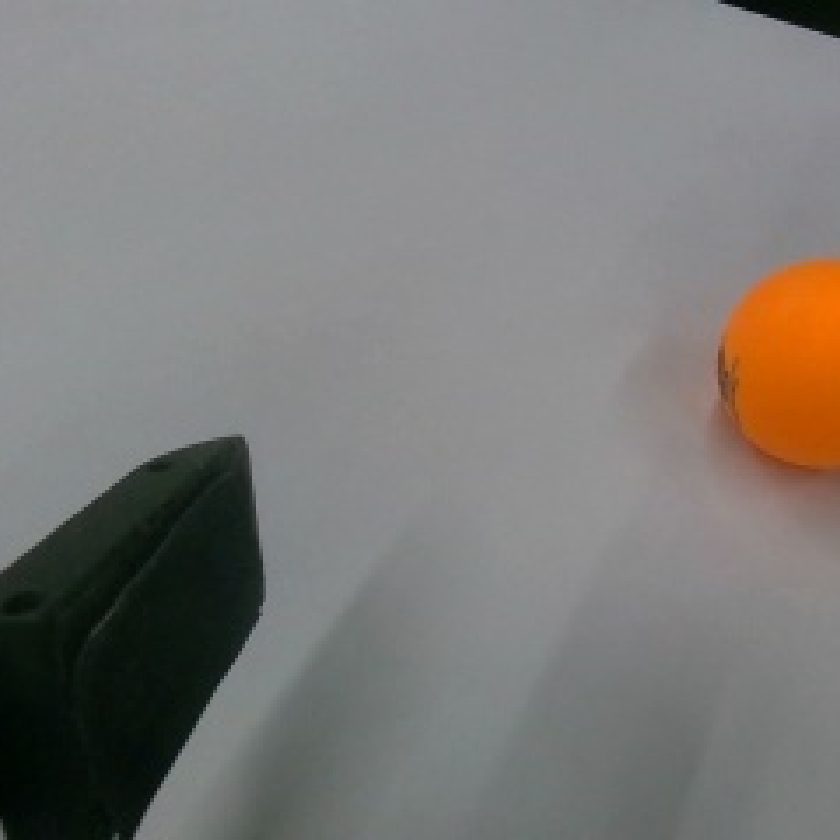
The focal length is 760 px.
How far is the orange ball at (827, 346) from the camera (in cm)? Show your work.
Physical span ≈ 3.8 cm
Edges: (827, 260), (827, 467)
Span in the image = 467 − 260 = 207 px
Depth = focal length × physical span / span in the image = 760 × 3.8 / 207 = 14.0 cm
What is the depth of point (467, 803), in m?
0.109
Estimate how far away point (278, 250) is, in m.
0.185
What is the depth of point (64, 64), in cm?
22.8
